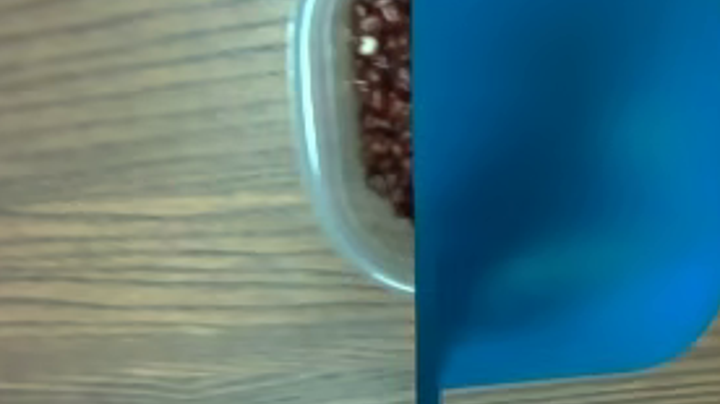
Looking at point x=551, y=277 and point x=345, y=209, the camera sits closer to point x=551, y=277.
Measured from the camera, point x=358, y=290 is 0.326 m away.
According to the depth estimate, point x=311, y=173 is 0.241 m from the camera.
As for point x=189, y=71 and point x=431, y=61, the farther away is point x=189, y=71.
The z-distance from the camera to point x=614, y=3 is 0.109 m.
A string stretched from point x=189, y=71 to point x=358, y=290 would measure 0.101 m.
